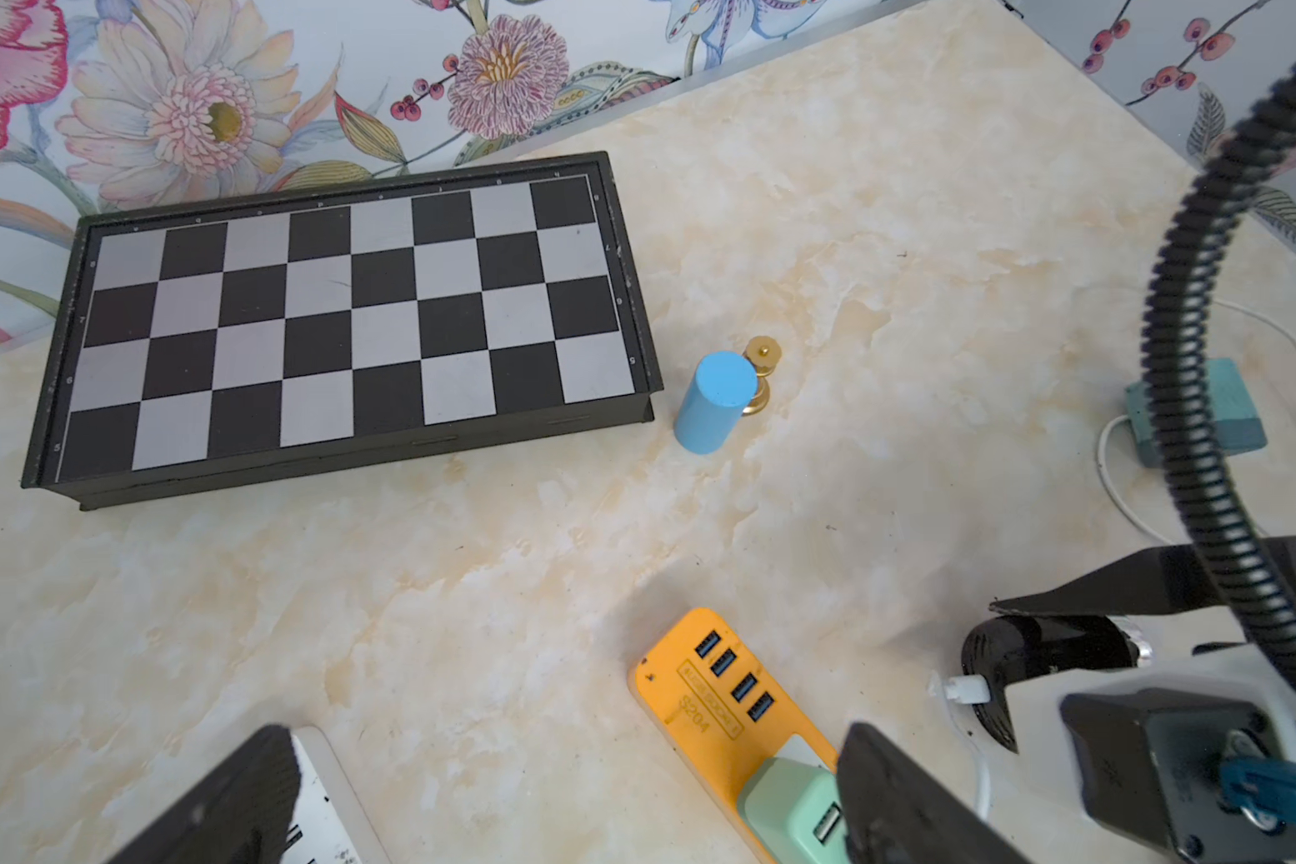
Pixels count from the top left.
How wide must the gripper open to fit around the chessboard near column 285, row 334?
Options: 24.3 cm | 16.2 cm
16.2 cm
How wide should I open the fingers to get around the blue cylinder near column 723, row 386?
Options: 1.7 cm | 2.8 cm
2.8 cm
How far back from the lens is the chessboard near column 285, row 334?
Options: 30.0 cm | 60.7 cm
30.0 cm
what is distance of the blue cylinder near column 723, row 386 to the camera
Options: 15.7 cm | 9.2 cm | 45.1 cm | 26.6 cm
26.6 cm
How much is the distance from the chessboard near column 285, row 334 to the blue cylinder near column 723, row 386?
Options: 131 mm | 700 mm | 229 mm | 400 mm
229 mm
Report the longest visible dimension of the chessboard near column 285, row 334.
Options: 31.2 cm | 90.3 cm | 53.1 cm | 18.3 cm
31.2 cm
